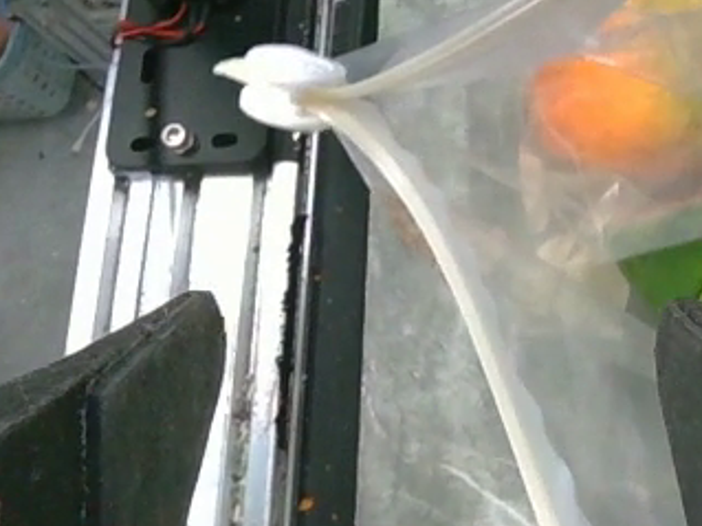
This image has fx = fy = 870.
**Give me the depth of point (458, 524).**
0.299 m

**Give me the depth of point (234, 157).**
0.350 m

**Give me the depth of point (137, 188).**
0.368 m

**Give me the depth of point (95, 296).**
0.358 m

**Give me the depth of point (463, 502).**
0.300 m

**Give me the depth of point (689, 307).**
0.130 m

